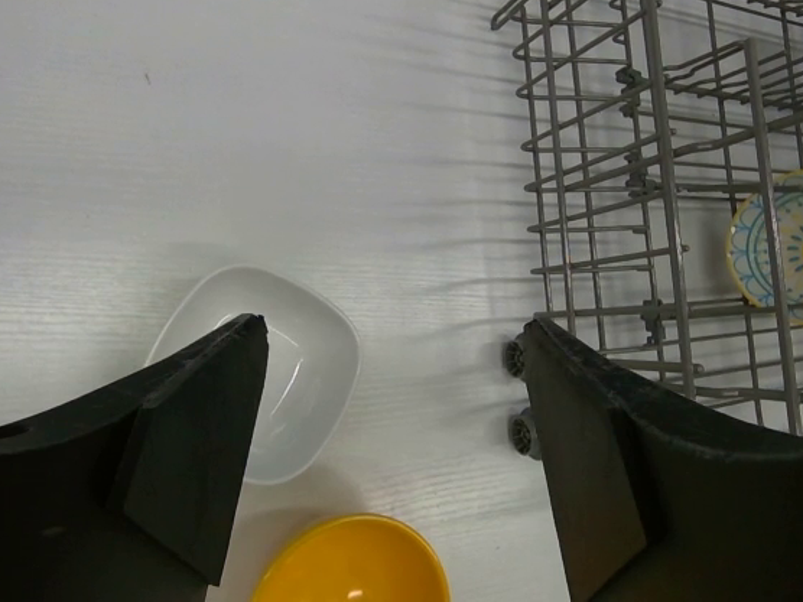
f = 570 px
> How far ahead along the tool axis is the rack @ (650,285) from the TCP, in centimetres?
about 18.8 centimetres
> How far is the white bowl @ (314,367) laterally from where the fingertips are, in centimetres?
left by 5.6 centimetres
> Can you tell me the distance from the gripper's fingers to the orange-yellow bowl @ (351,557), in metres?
about 0.225 metres
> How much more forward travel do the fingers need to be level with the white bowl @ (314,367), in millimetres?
about 82 millimetres
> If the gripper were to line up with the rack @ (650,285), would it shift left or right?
right
